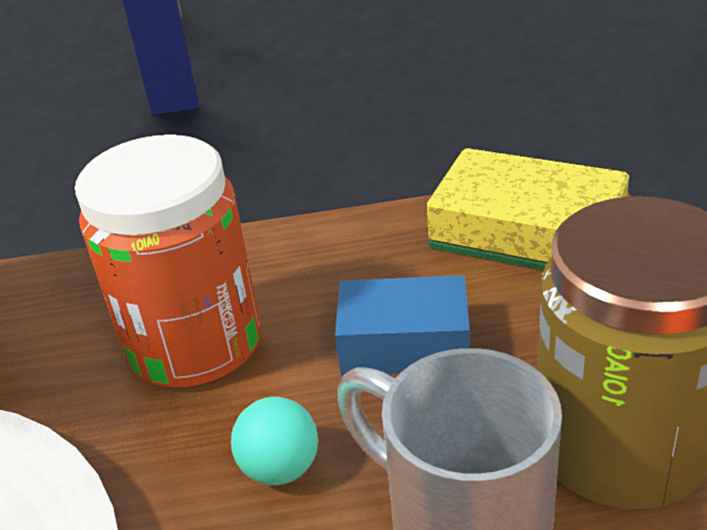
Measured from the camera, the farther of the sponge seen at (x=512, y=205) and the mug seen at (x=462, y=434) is the sponge.
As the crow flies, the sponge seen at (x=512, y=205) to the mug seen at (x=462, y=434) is 17 centimetres.
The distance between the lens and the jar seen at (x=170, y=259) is 41 centimetres.
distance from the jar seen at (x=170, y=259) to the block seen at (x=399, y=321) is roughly 12 centimetres
